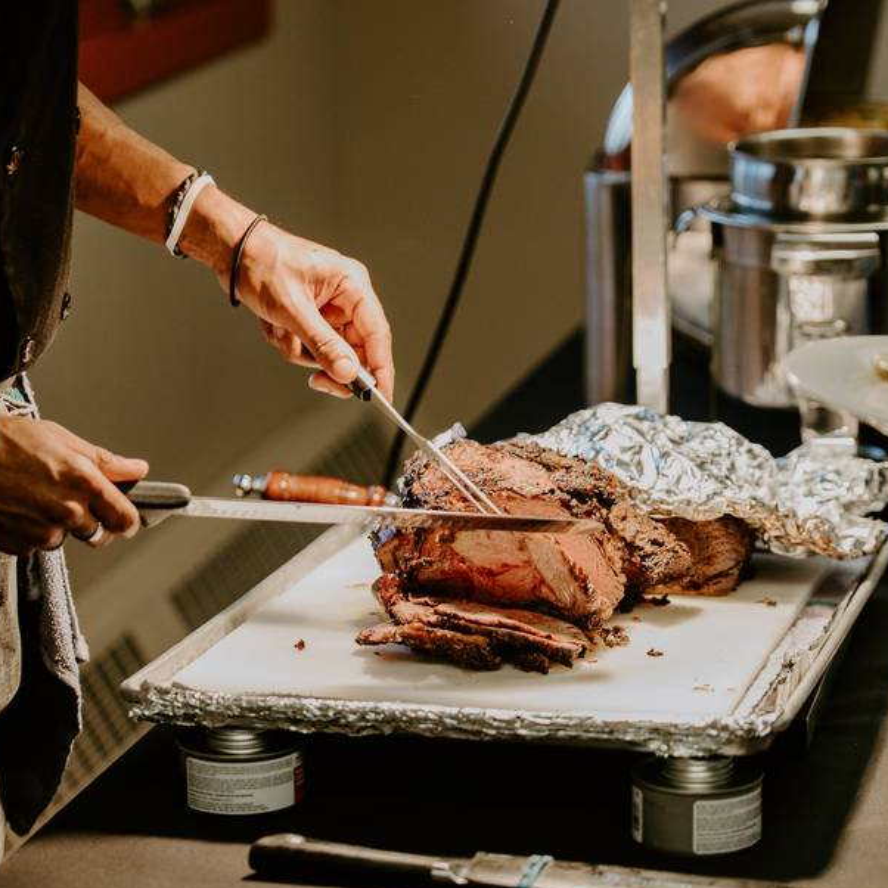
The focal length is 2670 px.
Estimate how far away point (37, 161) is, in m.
2.086
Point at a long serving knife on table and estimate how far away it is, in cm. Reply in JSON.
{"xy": [536, 878], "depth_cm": 182.4}
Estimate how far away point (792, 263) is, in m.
2.516
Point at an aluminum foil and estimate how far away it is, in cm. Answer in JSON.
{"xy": [735, 477], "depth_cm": 224.1}
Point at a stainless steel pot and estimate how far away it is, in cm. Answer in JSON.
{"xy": [825, 288], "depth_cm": 251.6}
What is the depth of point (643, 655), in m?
2.079
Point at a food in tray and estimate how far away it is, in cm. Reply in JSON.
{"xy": [536, 570], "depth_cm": 207.6}
